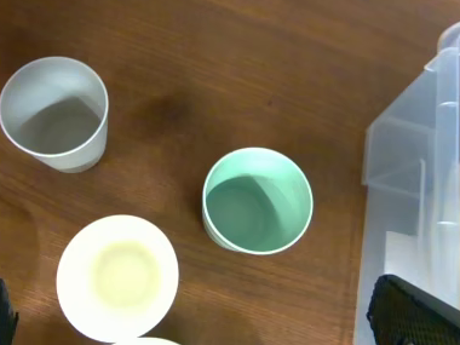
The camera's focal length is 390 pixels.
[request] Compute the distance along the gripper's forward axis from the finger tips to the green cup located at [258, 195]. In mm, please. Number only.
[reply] 229
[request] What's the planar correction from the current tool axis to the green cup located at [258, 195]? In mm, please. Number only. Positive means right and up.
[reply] 55, -110
